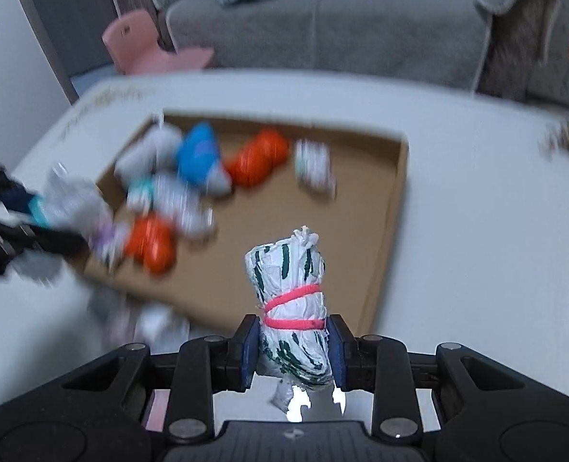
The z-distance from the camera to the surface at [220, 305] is 25.1 cm.
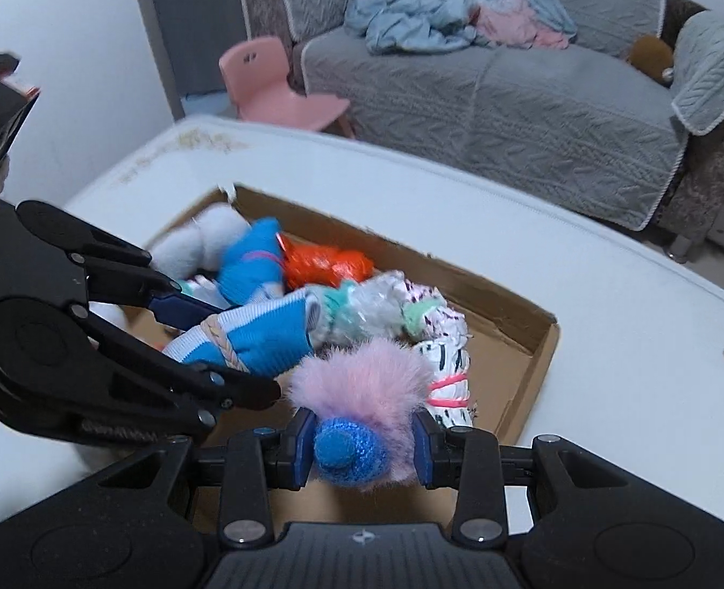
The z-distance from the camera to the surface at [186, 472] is 7.4 cm.
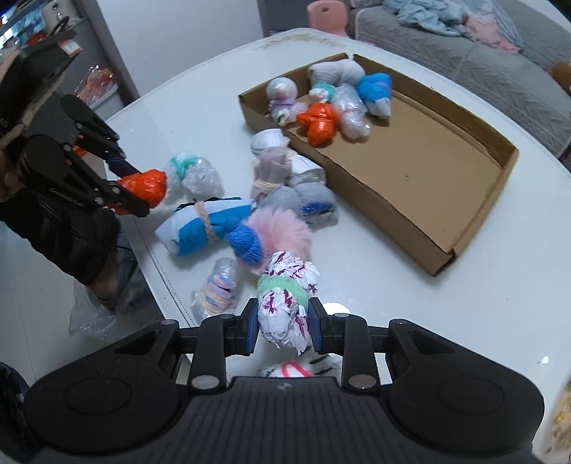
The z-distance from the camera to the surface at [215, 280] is 18.9 cm.
